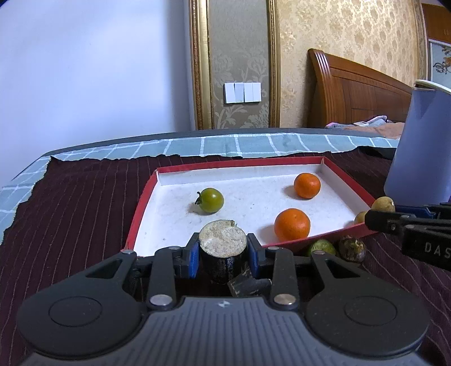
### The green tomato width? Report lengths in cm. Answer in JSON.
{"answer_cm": 4}

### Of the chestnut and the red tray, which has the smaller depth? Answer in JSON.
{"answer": "chestnut"}

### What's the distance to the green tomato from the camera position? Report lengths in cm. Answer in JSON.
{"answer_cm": 28}

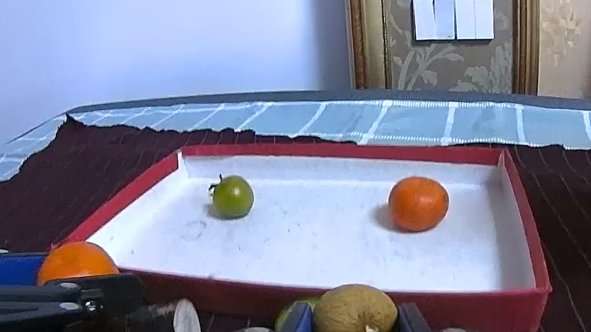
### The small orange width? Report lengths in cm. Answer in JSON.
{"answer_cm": 4}

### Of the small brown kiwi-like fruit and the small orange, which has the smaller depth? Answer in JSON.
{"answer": "small brown kiwi-like fruit"}

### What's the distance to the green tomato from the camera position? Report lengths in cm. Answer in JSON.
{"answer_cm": 35}

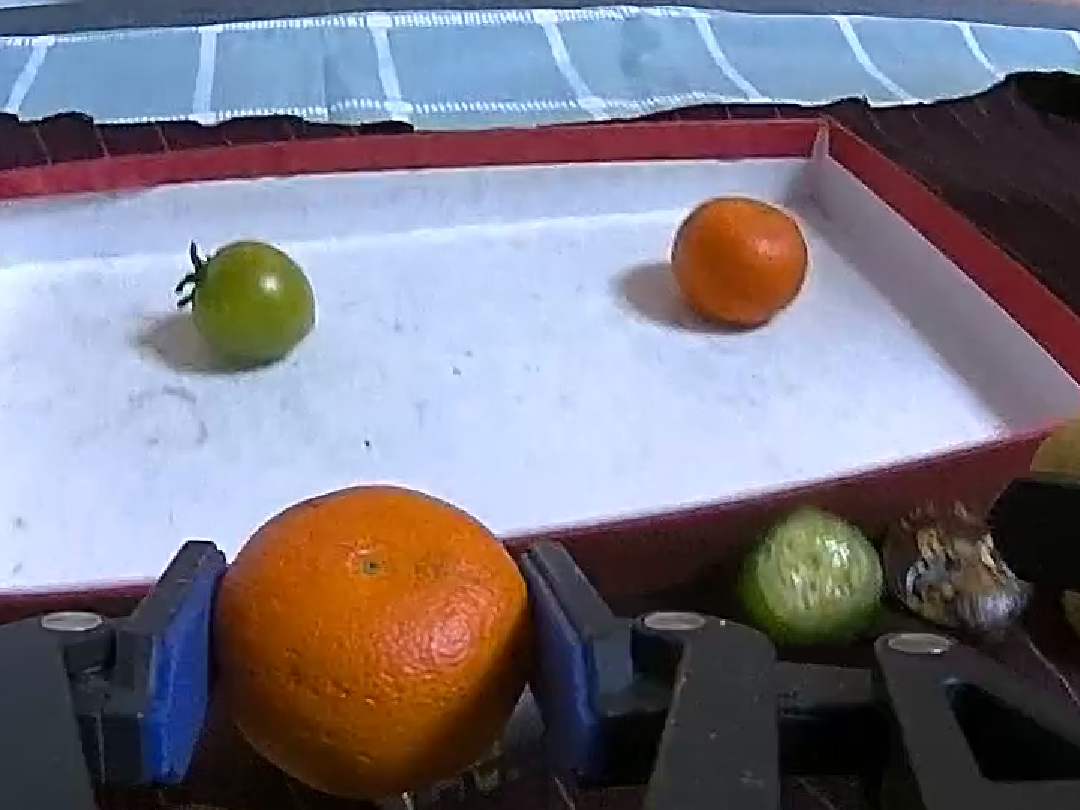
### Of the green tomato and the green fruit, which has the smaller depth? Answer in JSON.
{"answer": "green fruit"}

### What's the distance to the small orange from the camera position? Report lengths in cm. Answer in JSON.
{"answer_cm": 33}

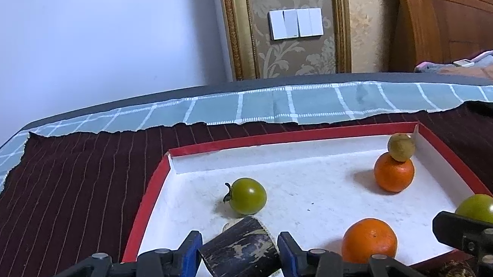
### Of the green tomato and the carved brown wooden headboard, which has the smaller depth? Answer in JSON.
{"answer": "green tomato"}

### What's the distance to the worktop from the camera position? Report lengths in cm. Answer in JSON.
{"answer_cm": 48}

